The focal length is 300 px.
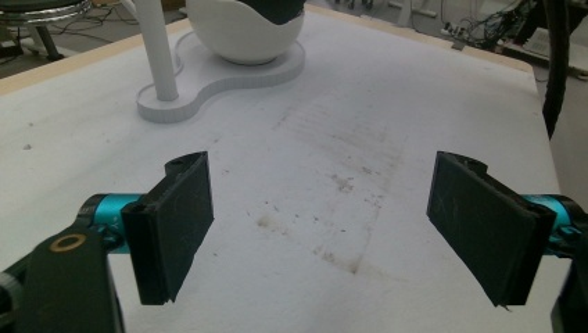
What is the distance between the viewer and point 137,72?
354 mm

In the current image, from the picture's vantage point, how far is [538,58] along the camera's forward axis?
2289mm

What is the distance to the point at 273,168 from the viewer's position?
25.8cm

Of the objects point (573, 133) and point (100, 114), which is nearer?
point (100, 114)

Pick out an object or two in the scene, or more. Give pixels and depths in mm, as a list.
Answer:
- bowl [243, 35]: 319 mm

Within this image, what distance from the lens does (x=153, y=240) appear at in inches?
2.76

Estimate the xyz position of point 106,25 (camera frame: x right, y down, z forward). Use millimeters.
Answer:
(-1283, -962, 2036)

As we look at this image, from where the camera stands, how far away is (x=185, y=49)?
0.385m

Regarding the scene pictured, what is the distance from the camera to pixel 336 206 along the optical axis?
0.235 metres

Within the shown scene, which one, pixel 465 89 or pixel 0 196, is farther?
pixel 465 89

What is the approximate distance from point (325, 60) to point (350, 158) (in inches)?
8.30

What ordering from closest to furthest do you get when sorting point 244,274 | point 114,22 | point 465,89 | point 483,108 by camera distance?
1. point 244,274
2. point 483,108
3. point 465,89
4. point 114,22

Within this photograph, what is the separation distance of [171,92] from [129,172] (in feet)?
0.310

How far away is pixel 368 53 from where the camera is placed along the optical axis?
0.467m

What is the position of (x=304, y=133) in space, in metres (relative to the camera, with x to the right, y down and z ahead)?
(0.010, -0.032, 0.298)

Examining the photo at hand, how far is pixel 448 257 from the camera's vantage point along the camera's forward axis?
211 millimetres

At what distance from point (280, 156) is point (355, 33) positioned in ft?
1.185
